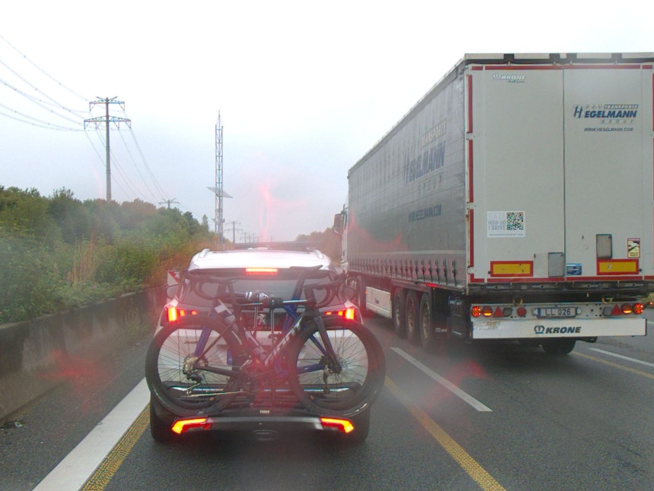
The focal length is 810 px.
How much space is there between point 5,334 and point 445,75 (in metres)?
6.05

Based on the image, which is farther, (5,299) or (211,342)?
(5,299)

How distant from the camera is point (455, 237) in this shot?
11407mm

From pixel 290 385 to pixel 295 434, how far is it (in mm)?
337

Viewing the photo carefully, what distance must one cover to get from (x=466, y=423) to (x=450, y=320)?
5089mm

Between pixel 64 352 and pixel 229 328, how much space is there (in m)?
5.09

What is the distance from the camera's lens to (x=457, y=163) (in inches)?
442

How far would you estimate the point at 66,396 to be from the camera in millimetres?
8810

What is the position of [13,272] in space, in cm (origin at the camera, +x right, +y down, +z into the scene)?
(-346, 29, 879)

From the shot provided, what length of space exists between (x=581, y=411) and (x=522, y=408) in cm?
58

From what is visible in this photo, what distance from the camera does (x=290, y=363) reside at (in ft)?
18.9

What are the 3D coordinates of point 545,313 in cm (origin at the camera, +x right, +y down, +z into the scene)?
(283, 84, 1071)

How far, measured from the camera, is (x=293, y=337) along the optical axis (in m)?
5.52

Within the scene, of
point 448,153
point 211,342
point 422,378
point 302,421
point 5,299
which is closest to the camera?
point 302,421

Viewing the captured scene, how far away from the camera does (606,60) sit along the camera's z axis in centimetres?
1052

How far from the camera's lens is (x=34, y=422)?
740 centimetres

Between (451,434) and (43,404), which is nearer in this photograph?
(451,434)

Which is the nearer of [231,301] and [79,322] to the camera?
[231,301]

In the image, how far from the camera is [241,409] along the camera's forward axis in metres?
5.38

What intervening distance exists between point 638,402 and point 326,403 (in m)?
4.59

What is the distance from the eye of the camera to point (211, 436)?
5.34m

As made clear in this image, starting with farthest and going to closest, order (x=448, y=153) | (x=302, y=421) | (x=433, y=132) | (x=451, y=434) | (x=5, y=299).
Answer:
(x=433, y=132)
(x=448, y=153)
(x=5, y=299)
(x=451, y=434)
(x=302, y=421)

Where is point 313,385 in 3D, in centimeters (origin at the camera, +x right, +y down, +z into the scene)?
(-9, 92, 557)
